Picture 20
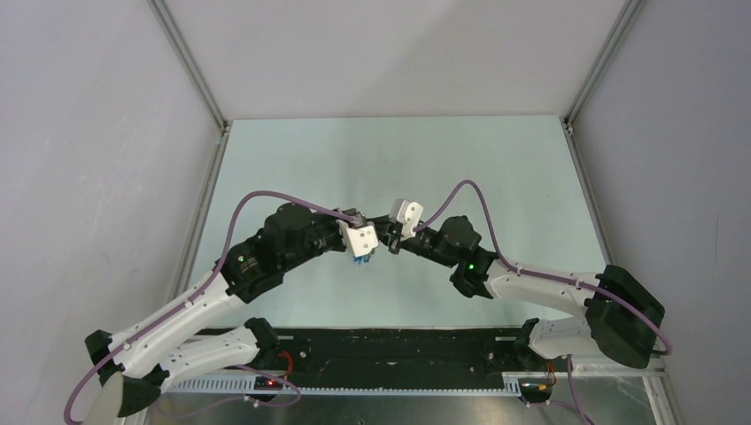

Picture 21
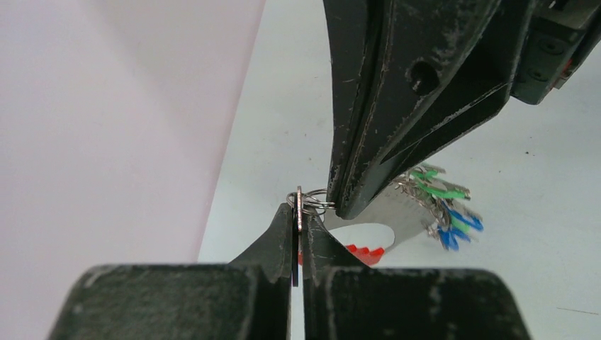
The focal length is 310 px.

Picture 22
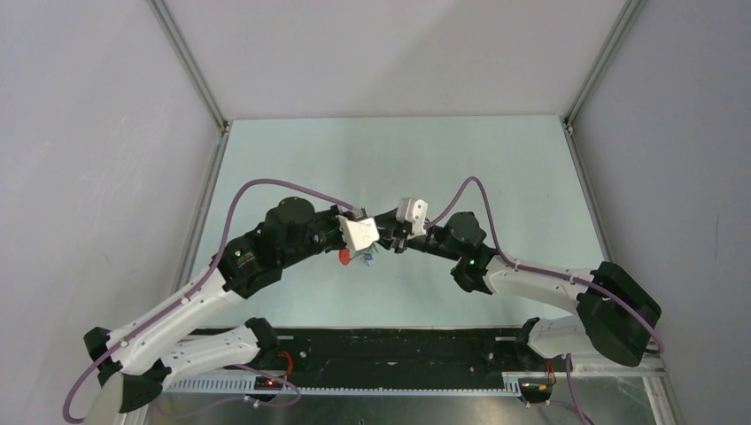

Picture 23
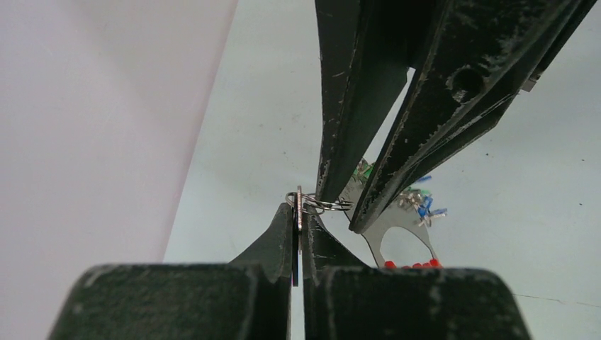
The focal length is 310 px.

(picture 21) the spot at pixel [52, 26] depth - 473 mm.
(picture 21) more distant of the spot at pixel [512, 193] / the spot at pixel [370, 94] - The spot at pixel [512, 193].
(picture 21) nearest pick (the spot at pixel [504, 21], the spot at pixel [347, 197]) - The spot at pixel [504, 21].
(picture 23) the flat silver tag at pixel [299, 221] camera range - 115 mm.
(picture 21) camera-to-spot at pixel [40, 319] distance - 545 mm.
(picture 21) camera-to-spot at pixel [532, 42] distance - 84 mm.
